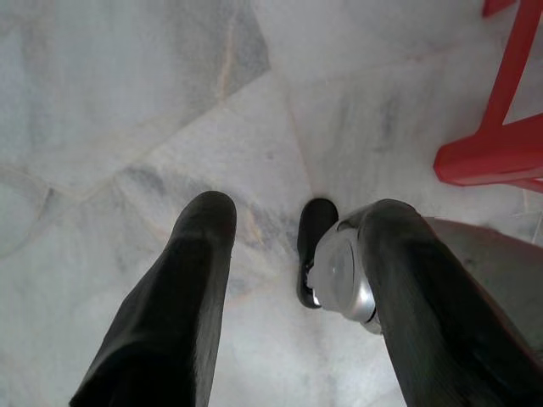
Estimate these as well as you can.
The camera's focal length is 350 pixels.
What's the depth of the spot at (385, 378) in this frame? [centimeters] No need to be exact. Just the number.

64

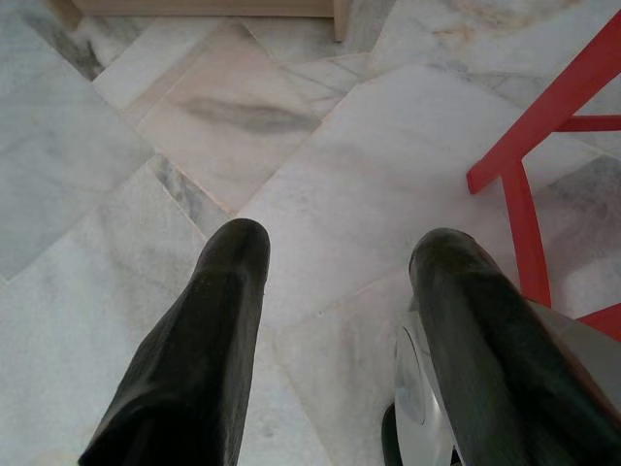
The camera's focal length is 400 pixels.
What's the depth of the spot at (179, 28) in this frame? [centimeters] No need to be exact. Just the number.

80

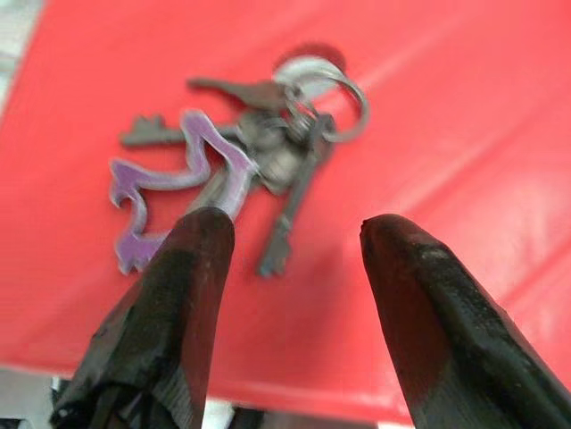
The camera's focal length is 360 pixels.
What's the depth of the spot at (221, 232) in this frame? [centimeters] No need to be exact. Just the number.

9

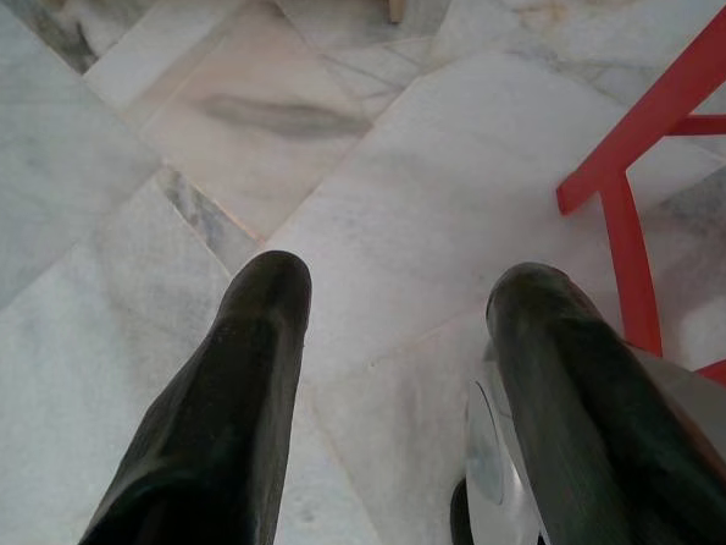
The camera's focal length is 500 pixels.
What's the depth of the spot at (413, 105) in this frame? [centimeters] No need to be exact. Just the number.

68

